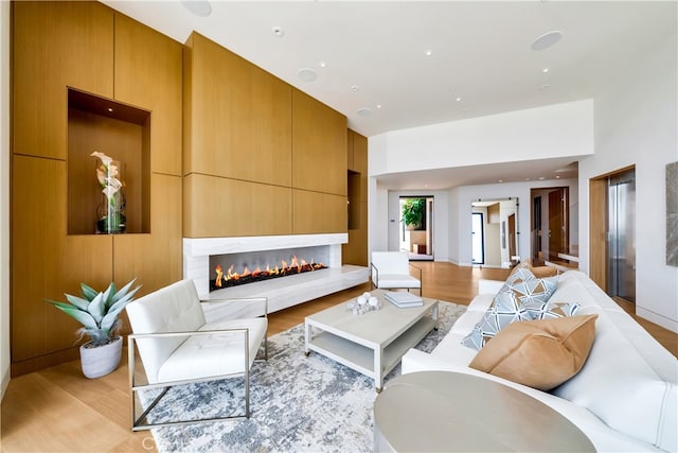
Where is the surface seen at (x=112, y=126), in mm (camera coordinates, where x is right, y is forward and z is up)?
(-2637, 2996, 1161)

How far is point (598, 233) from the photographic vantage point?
4.67 m

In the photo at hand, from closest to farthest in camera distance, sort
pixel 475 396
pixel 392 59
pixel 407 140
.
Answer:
pixel 475 396
pixel 392 59
pixel 407 140

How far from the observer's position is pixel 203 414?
1728 millimetres

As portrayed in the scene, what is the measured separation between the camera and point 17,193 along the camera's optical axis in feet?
7.05

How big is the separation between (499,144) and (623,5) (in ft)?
8.62

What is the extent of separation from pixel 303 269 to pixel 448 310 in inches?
103

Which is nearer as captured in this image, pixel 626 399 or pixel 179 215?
pixel 626 399

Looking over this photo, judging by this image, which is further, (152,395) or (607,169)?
(607,169)

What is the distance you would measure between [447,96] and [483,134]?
4.71ft

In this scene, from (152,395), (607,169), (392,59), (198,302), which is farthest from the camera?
(607,169)

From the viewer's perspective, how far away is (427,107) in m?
4.79

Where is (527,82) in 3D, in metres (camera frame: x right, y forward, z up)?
(2.87, 3.92, 2.20)

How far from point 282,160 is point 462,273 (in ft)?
18.2

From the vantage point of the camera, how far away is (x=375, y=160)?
634cm

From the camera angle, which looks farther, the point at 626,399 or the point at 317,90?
the point at 317,90

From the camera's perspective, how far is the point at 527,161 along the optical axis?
5.07 m

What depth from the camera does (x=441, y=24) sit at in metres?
2.80

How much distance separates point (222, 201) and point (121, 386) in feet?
6.59

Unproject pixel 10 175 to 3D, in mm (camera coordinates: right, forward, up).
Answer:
(-2703, 2111, 418)

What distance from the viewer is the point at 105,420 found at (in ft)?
5.51

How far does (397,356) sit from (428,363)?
1017 mm

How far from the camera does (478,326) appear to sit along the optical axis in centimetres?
185
